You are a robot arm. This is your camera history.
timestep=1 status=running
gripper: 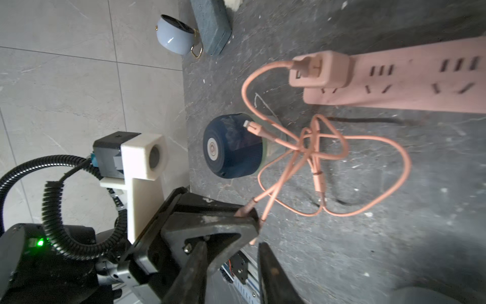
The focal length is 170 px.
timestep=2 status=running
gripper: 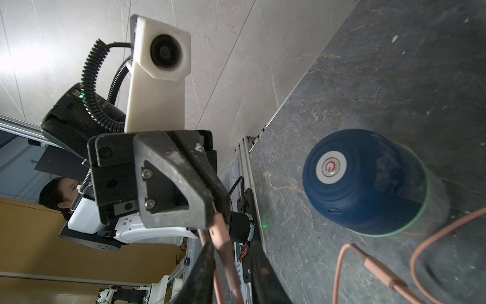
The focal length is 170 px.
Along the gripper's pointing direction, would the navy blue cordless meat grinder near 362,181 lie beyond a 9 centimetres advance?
No.
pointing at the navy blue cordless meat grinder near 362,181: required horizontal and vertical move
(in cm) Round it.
I'd say 10 centimetres right and 1 centimetre up.
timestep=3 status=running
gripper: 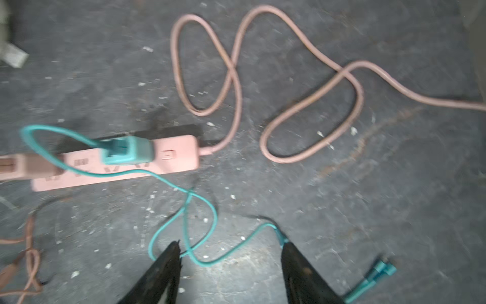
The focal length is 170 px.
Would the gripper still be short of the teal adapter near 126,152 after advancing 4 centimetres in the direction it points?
Yes.
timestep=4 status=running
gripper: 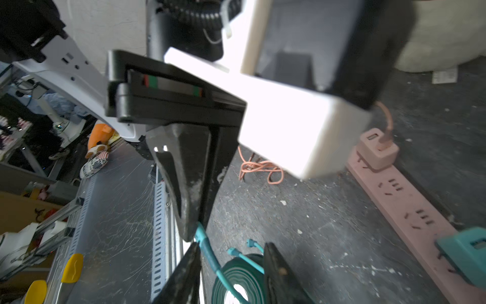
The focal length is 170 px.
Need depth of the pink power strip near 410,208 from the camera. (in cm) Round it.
The depth is 21 centimetres.
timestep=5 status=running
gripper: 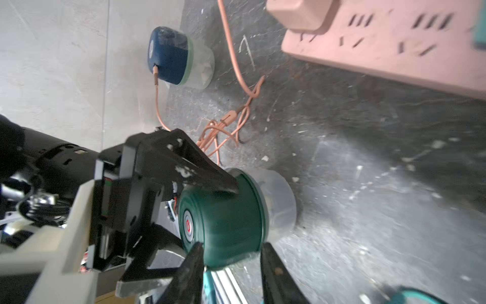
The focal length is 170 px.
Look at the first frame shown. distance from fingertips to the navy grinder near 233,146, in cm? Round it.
13 centimetres.
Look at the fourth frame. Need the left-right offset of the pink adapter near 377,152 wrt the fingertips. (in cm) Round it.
I'd say 18 centimetres right.
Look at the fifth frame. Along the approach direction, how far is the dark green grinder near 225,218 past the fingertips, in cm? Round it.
Approximately 4 centimetres.
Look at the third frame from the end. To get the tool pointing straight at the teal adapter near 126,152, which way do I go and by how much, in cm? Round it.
11 centimetres left and 1 centimetre up, roughly.
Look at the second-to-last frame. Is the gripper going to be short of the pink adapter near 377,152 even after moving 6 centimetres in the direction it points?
Yes.
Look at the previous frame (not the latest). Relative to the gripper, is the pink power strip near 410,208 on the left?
No.
